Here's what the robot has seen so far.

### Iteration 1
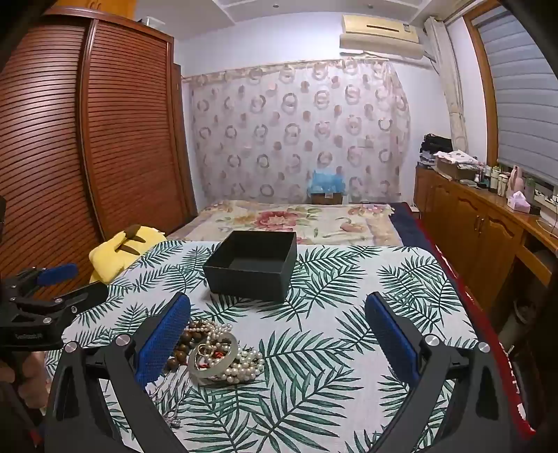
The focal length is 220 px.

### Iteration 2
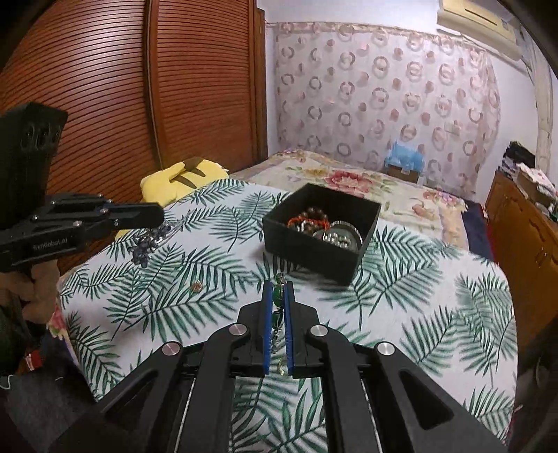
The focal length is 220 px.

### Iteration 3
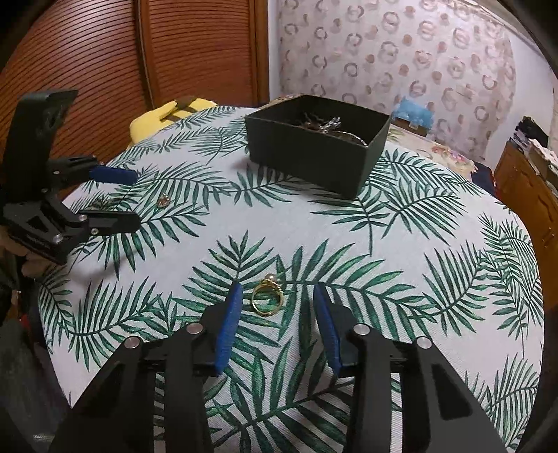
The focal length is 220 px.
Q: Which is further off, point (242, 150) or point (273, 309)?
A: point (242, 150)
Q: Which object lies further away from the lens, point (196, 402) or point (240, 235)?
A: point (240, 235)
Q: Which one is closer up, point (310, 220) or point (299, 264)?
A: point (299, 264)
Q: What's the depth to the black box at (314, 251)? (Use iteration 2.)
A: 0.25 m
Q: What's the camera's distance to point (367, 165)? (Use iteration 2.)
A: 1.95 m
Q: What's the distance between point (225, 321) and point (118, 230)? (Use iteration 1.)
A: 0.92 m
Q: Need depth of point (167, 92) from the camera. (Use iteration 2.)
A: 0.70 m
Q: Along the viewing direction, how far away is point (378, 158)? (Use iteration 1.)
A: 1.90 m
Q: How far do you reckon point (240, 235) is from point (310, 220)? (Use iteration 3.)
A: 0.06 m
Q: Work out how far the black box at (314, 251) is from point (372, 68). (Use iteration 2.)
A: 2.08 m
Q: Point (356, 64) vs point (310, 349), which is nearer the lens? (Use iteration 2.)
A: point (310, 349)
